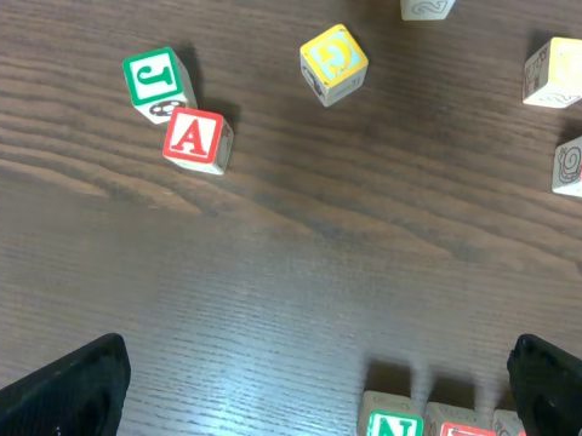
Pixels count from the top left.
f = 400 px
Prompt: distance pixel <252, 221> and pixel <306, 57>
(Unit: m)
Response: 0.103 meters

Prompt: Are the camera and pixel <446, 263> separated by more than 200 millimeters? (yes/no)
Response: yes

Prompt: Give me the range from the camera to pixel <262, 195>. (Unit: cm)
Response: 25.3 centimeters

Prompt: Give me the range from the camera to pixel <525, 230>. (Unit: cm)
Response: 24.0 centimeters

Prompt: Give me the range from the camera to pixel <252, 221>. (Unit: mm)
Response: 252 millimeters

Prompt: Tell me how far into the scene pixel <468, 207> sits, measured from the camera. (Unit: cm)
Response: 24.4 centimeters

